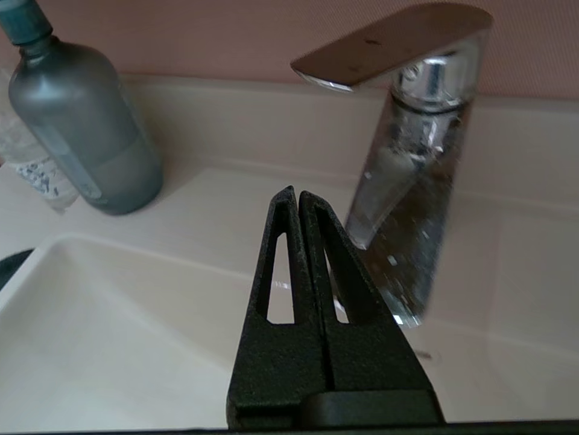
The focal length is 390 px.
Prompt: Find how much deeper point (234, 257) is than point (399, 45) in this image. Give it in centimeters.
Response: 13.4

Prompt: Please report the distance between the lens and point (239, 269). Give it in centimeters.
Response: 29.5

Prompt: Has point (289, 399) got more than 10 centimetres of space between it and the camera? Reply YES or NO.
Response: NO

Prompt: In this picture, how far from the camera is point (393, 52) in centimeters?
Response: 16.7

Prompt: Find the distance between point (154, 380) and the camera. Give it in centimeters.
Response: 34.6

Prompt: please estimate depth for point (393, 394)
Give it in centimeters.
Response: 6.5

